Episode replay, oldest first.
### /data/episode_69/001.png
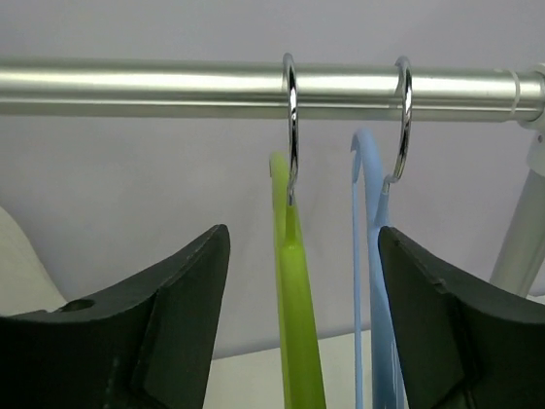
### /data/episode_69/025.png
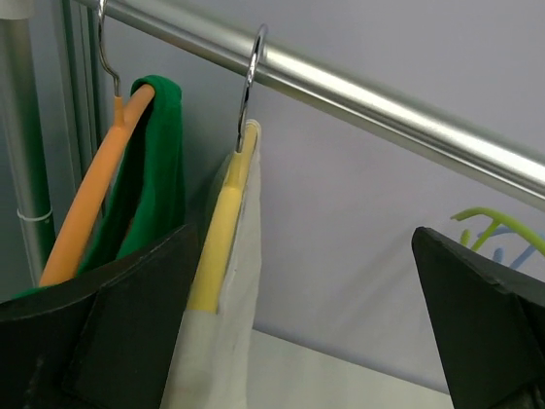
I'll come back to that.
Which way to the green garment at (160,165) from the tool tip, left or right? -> left
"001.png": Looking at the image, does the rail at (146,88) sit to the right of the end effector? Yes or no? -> No.
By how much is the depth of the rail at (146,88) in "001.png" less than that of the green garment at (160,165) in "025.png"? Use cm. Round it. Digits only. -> 15
